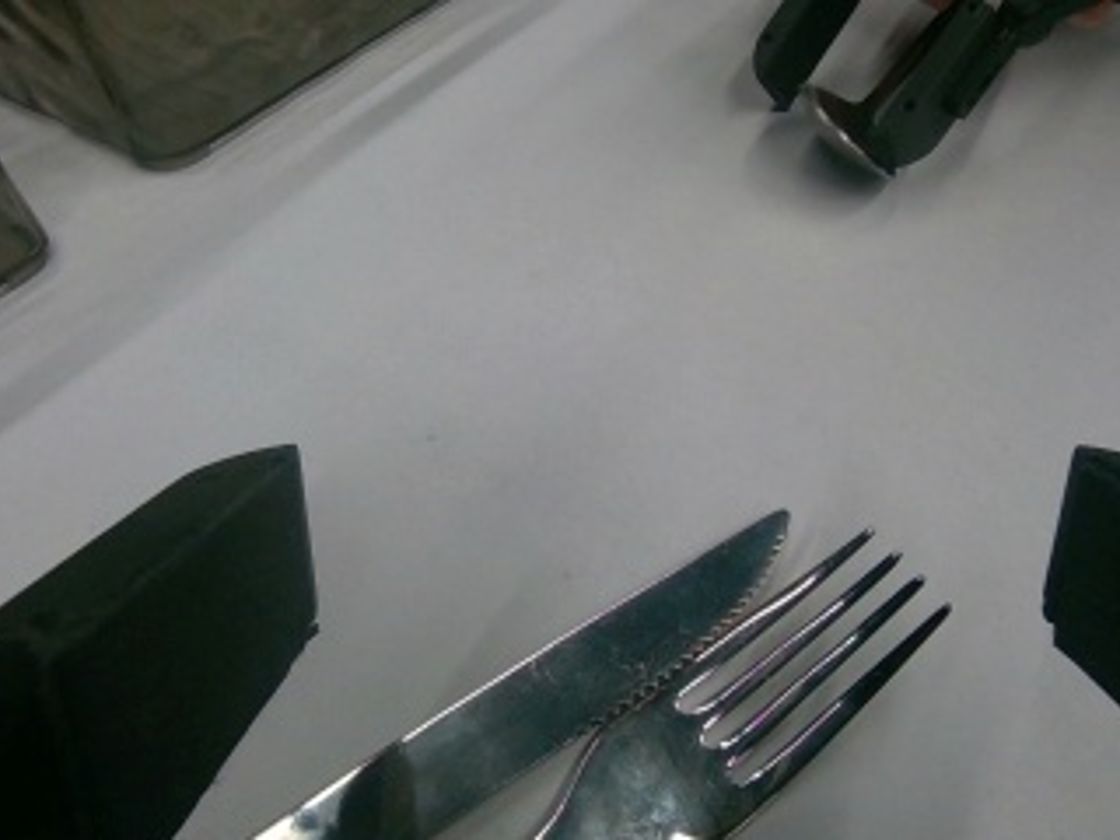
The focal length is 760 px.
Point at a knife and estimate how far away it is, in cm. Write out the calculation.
Pixel: (600, 670)
Edge pixels: (516, 667), (565, 743)
Apparent size = sqrt((565 - 516)^2 + (743 - 667)^2) = 90 px
True size ≈ 1.4 cm
Distance = focal length * true size / apparent size = 760 * 1.4 / 90 = 11.8 cm
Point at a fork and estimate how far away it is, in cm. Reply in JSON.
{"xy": [663, 785], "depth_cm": 11.7}
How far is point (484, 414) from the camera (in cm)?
15.6
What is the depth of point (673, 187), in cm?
20.6
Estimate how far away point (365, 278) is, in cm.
17.6
